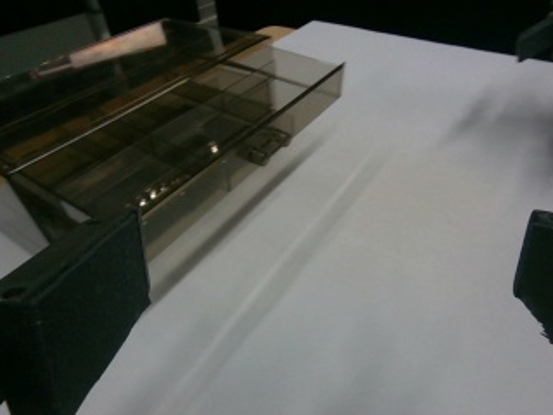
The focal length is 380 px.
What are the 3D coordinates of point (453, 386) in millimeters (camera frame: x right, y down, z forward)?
(100, 101, 205)

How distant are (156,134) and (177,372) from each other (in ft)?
0.49

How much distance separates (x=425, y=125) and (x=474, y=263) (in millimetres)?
190

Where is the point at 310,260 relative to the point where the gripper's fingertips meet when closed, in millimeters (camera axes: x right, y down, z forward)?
(10, 31, 163)

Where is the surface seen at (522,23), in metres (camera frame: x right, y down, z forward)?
(0.443, -0.331, 0.647)

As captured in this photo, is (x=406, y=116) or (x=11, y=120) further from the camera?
(x=406, y=116)

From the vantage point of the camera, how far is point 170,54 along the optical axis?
1.266ft

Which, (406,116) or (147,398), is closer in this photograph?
(147,398)

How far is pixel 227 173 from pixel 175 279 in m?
0.10

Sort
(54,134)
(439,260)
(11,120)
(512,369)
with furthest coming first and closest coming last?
(54,134)
(11,120)
(439,260)
(512,369)

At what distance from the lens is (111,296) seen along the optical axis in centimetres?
7.6

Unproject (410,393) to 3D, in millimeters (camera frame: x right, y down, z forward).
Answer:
(75, 104, 204)

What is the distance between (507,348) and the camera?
0.22 m

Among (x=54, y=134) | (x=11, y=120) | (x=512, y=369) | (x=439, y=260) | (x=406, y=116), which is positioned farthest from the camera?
(x=406, y=116)

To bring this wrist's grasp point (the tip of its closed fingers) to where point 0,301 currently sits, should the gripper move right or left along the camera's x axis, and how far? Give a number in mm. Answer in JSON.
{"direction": "left", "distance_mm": 56}

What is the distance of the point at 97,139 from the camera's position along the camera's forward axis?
0.23 meters

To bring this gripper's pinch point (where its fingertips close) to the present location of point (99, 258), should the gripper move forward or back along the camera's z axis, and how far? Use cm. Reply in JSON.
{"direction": "back", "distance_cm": 4.1}

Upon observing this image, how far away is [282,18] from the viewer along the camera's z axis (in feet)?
3.39

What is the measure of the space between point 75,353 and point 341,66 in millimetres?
282

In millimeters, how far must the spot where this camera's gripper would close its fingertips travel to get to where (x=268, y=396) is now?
137

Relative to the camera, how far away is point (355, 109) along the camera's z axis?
1.424ft

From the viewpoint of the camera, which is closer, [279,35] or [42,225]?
[42,225]

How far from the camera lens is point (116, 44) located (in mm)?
349

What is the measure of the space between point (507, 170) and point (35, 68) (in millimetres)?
416

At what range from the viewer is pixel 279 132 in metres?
0.25

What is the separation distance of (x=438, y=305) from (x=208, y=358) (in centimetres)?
15.1

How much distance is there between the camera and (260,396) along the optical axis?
20.8cm
